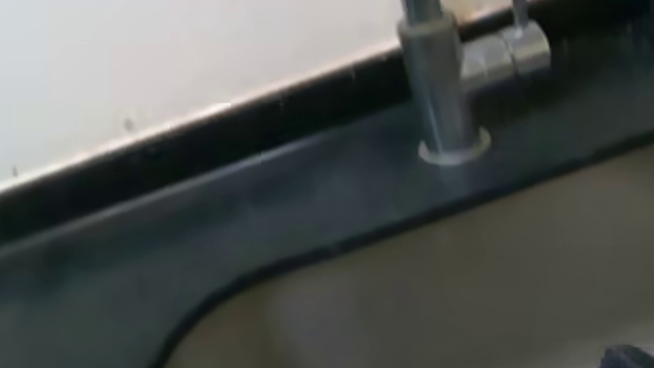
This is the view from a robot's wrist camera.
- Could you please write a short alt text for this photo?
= A blurry, tilted view of a metal faucet on a dark countertop beside a sink.
- Can you tell how far the spot at (559, 321) is from the camera in inches? No need to be exact.
= 17
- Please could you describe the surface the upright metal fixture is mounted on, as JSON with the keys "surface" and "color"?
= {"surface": "countertop", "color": "dark gray"}
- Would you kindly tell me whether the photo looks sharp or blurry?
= Blurry
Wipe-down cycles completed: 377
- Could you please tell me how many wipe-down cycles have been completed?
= 377 cycles
- Does the spot at (485, 77) or the spot at (626, 58) sit farther from the camera?
= spot at (626, 58)
- Where along the depth axis is the steel sink at (483, 313), counting from the camera in inches? No need to be exact.
= 17
- What's the depth to the spot at (626, 319) in inches? No need to be exact.
= 17
